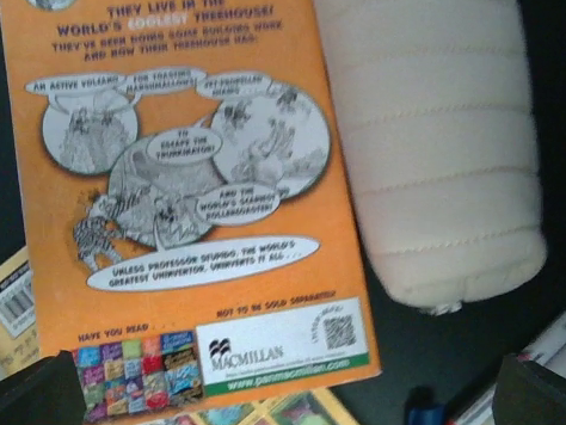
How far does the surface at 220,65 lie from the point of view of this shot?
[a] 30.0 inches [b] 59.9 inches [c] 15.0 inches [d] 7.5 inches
d
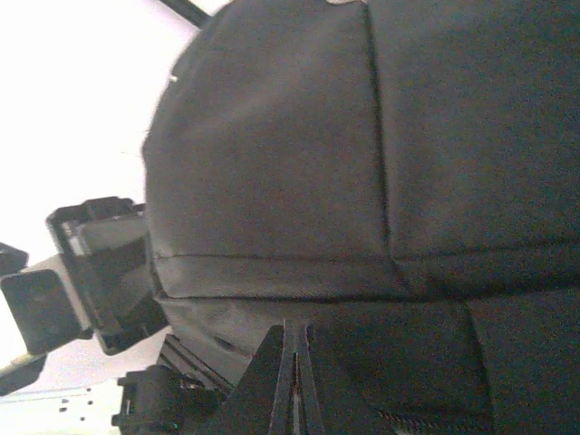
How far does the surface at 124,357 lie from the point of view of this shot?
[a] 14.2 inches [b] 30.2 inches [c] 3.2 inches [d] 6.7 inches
b
